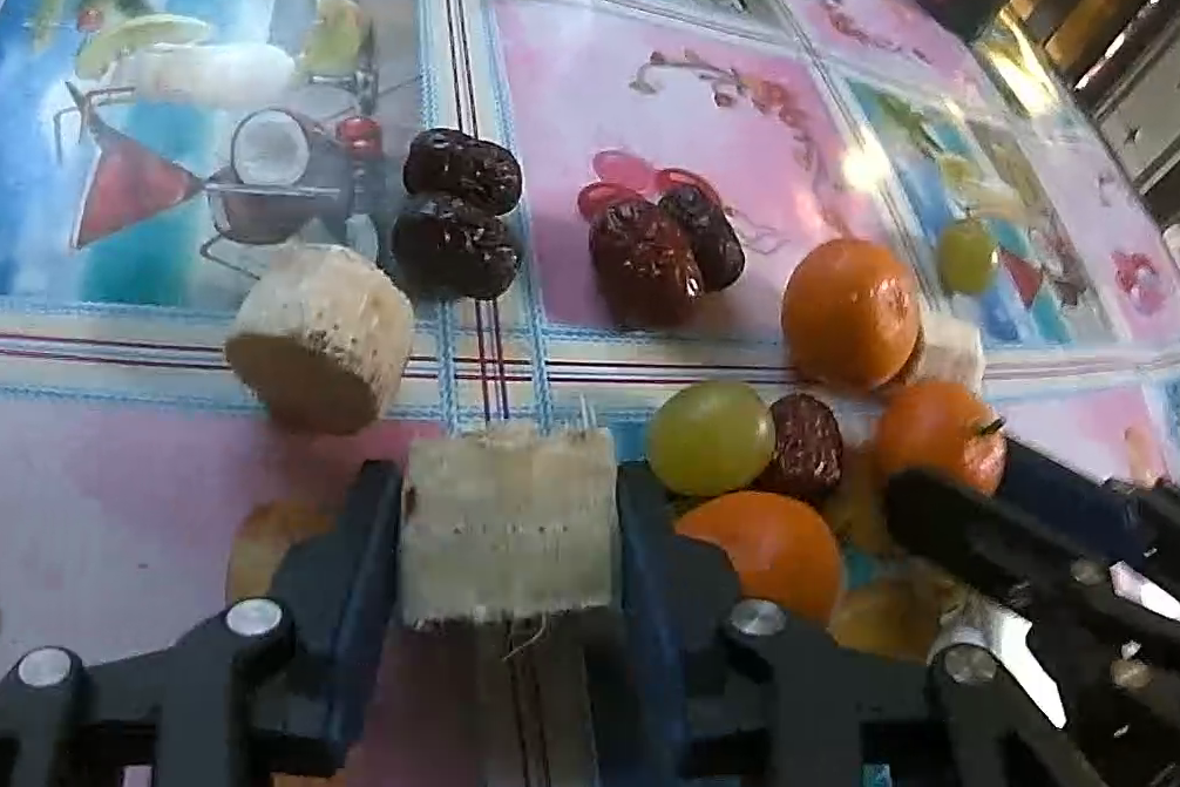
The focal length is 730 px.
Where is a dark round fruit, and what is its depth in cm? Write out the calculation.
Position in the image: (477, 171)
Edge pixels: (407, 155), (521, 184)
Apparent size = sqrt((521 - 407)**2 + (184 - 155)**2) = 118 px
Real size ~ 2.6 cm
Distance from the camera = focal length * real size / apparent size = 730 * 2.6 / 118 = 16.1 cm
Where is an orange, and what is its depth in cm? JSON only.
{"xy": [849, 309], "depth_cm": 14.9}
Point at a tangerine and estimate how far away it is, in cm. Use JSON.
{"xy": [934, 425], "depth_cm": 13.4}
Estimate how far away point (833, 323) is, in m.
0.152
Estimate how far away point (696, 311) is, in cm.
17.1
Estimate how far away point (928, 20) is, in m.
0.345
